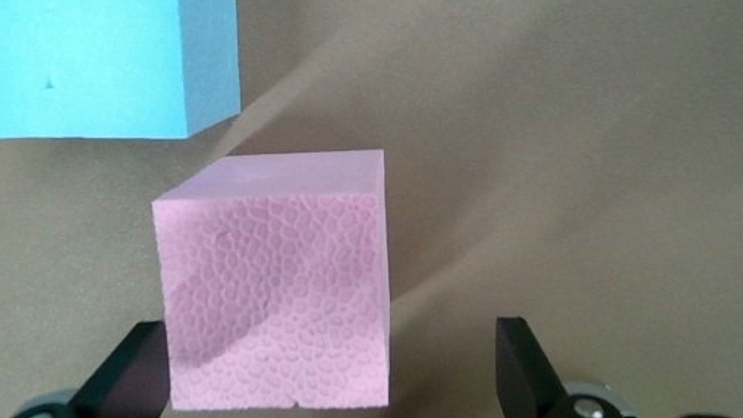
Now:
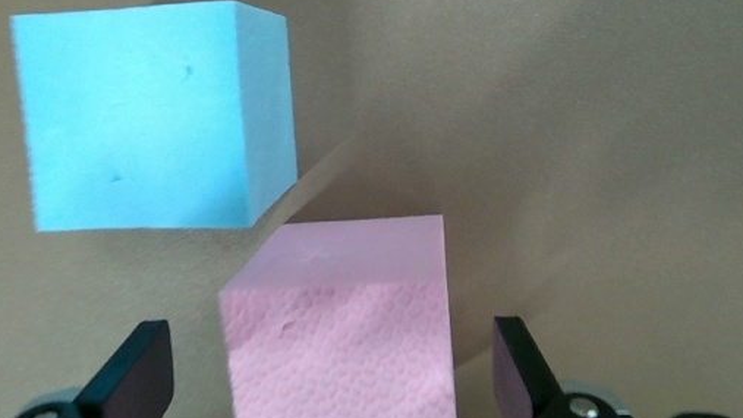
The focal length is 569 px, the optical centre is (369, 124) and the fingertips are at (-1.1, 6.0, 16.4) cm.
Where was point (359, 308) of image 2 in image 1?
[293, 218]
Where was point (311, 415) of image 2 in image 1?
[243, 325]
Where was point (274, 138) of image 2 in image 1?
[216, 61]
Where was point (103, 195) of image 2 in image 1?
[34, 103]
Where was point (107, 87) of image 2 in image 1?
out of view
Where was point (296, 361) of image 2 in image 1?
[230, 270]
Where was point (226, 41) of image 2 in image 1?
out of view
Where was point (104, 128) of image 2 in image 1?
[37, 34]
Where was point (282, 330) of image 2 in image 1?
[216, 239]
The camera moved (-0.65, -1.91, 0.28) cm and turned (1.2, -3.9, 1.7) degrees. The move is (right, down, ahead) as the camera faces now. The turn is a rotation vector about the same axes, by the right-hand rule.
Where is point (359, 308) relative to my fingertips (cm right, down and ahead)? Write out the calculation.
Same point in image 1: (293, 218)
Lens distortion: small
With the camera's turn undone = (293, 218) rotated by (-1.2, 3.9, -1.7) degrees = (335, 231)
Disparity in y = 231 - 308 = -77 px
Pixels from centre = 231 - 124 = 107 px
Depth = (focal length × move down - pixels from centre × move ahead) / disparity = (569 × (-1.91) - 107 × 0.28) / (-77) = (-1086.79 - 29.96) / (-77) = -1116.75 / (-77) = 14.5 cm
Right of the camera = (x - centre x) × depth / focal length = (359 - 369) × 14.5 / 569 = -0.3 cm
Down from the camera = (y - centre y) × depth / focal length = (308 - 124) × 14.5 / 569 = 4.7 cm
Offset = (right, down, depth) - fingertips = (-0.3, 4.7, 14.5) - (-1.1, 6.0, 16.4) = (0.8, -1.3, -1.9) cm
Is that point where the fingertips would close? maybe
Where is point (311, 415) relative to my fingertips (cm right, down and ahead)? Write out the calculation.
Same point in image 1: (243, 325)
Lens distortion: small
With the camera's turn undone = (243, 325) rotated by (-1.2, 3.9, -1.7) degrees = (288, 339)
Disparity in y = 339 - 415 = -76 px
Pixels from centre = 339 - 124 = 215 px
Depth = (focal length × move down - pixels from centre × move ahead) / disparity = (569 × (-1.91) - 215 × 0.28) / (-76) = (-1086.79 - 60.2) / (-76) = -1146.99 / (-76) = 15.1 cm
Right of the camera = (x - centre x) × depth / focal length = (311 - 369) × 15.1 / 569 = -1.5 cm
Down from the camera = (y - centre y) × depth / focal length = (415 - 124) × 15.1 / 569 = 7.7 cm
Offset = (right, down, depth) - fingertips = (-1.5, 7.7, 15.1) - (-1.1, 6.0, 16.4) = (-0.4, 1.7, -1.3) cm
Is that point where the fingertips would close? maybe
